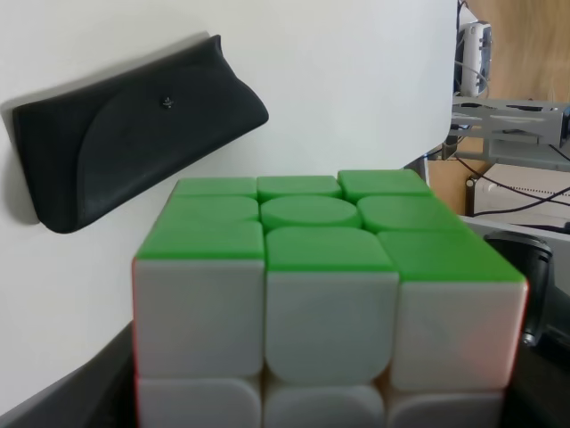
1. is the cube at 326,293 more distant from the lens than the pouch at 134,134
nope
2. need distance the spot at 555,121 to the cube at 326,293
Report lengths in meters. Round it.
1.20
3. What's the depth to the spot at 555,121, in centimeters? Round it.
112
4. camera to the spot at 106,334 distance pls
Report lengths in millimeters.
370
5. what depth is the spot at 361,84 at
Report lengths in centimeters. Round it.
57
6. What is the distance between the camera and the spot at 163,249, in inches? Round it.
3
